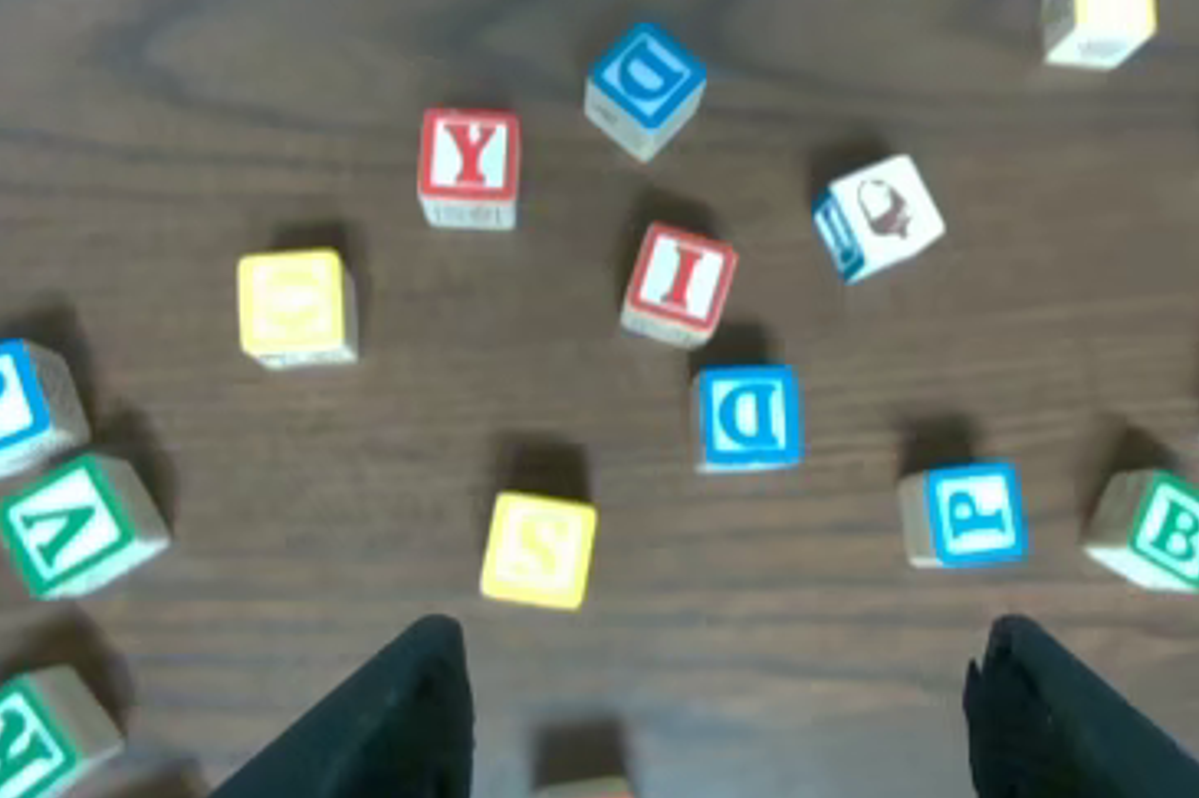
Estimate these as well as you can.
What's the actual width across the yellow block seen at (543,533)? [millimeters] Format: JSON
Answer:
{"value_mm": 30}
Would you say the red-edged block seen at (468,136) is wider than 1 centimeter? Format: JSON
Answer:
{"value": true}
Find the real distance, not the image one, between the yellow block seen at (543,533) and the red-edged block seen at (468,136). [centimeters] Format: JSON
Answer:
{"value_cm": 13}
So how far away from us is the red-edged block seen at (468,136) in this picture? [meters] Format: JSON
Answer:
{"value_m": 0.34}
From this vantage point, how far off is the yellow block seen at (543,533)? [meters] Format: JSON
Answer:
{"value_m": 0.32}
